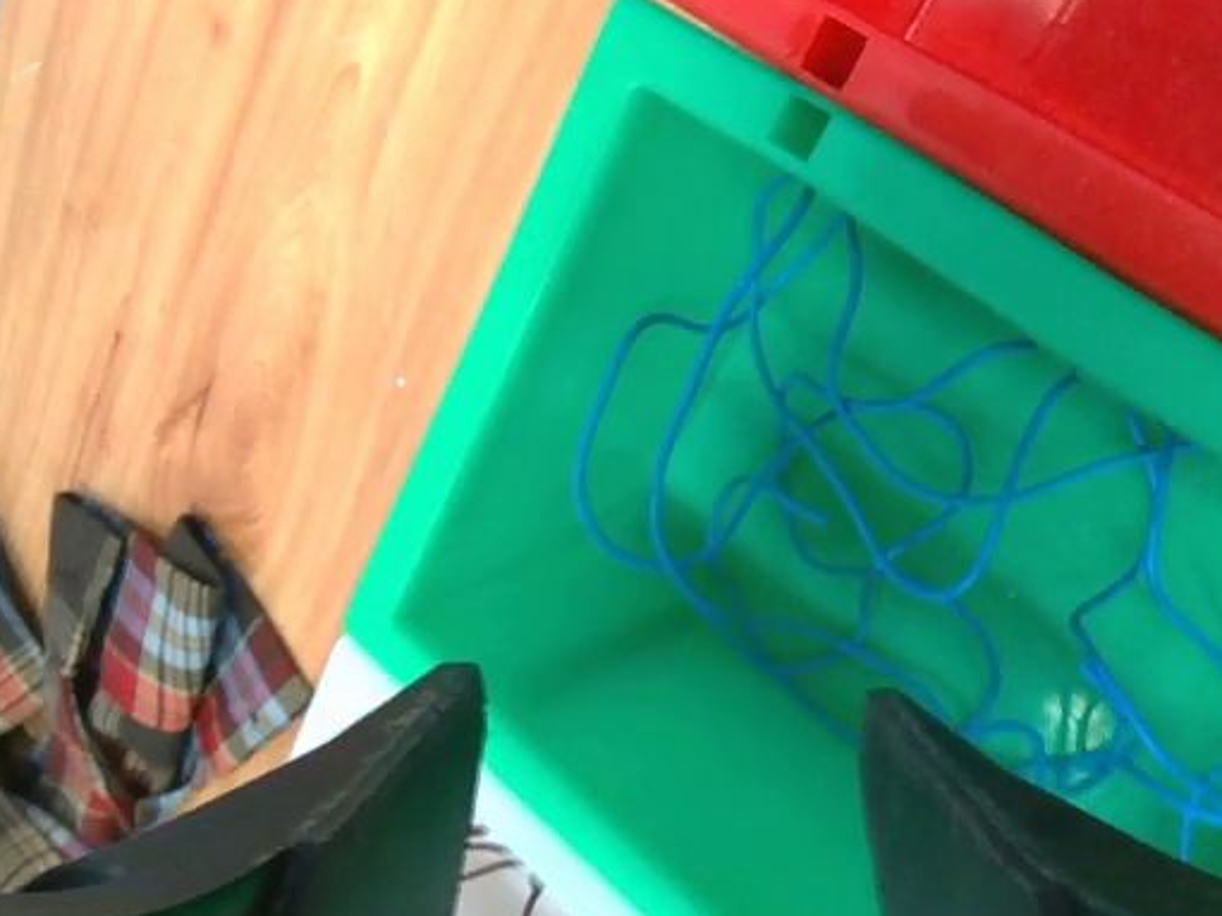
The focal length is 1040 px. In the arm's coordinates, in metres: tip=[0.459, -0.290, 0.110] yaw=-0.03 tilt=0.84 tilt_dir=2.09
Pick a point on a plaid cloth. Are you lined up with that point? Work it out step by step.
Plaid cloth: at (17, 744)
Where the gripper would land if lowered vertically: (876, 597)
Offset right in the image ≈ -0.339 m
Offset up in the image ≈ -0.098 m
Image right, in the arm's axes = (cos(yaw), sin(yaw)) = (cos(-0.03), sin(-0.03)) = (1.000, -0.030)
Image up, in the arm's axes = (-sin(yaw), cos(yaw)) = (0.030, 1.000)
Move = offset right × image right + offset up × image up = -0.339 × (1.000, -0.030) + (-0.098) × (0.030, 1.000) = (-0.342, -0.088) m
New position = tip + move = (0.459, -0.290) + (-0.342, -0.088) = (0.117, -0.378) m
Distance to move = √((-0.342)² + (-0.088)²) = 0.353 m
Lined up (within 0.02 m)? 0.353 ≥ 0.02, so no
